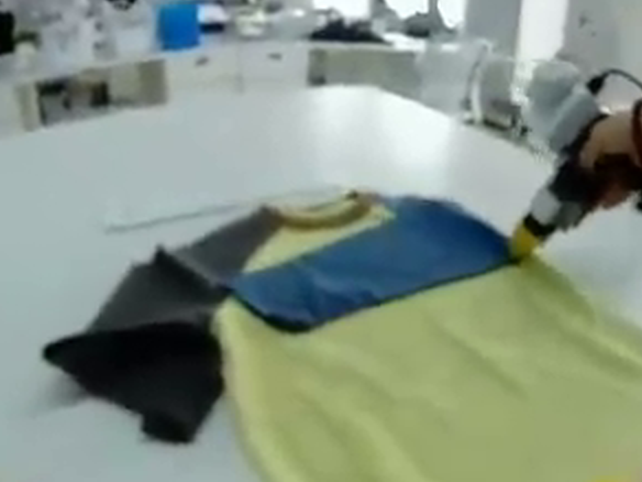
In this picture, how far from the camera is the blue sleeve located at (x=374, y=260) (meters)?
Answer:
0.428 meters from the camera.
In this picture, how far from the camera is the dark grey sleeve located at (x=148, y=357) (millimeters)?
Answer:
293 millimeters.
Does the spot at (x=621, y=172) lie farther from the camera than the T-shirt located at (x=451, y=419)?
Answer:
Yep
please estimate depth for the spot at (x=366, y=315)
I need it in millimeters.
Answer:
Around 362 millimeters.
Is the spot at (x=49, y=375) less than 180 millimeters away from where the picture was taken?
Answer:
Nope
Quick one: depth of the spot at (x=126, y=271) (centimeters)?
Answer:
40.3 centimeters.
